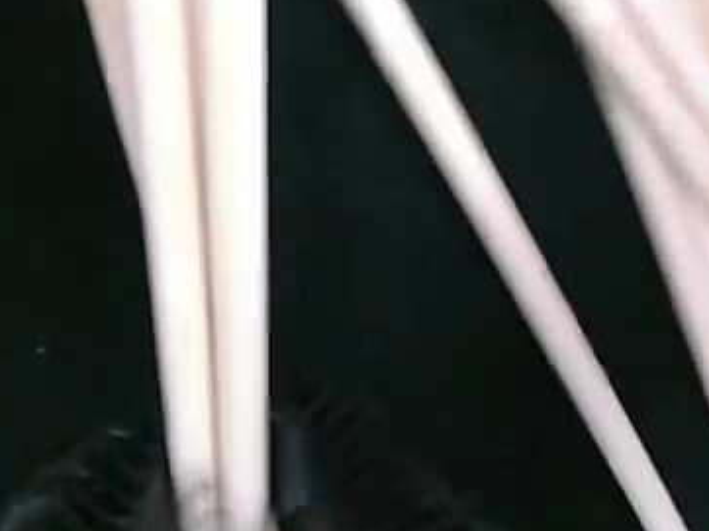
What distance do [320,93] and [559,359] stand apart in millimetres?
58

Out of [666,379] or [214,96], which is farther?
[666,379]

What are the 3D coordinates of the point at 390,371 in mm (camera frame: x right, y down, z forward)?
(6, 16, 139)

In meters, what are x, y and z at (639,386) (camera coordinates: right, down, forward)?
(0.047, 0.020, 0.150)

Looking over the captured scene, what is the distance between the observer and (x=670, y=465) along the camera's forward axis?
15.5 centimetres

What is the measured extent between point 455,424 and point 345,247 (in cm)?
3.5

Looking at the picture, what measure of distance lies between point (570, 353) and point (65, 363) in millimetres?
79

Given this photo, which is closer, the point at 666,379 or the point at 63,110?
the point at 63,110

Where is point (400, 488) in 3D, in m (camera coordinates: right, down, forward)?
(0.005, 0.026, 0.105)

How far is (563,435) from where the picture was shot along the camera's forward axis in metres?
0.15

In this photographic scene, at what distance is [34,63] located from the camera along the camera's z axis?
0.12m

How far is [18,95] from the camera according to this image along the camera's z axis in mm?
116

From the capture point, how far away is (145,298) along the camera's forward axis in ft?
0.41

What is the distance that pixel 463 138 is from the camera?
0.13 meters

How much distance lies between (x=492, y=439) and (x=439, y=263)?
0.03 m

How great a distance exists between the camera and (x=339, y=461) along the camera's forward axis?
0.11 meters

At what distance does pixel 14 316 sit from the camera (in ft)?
0.40

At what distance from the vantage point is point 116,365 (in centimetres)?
12.7
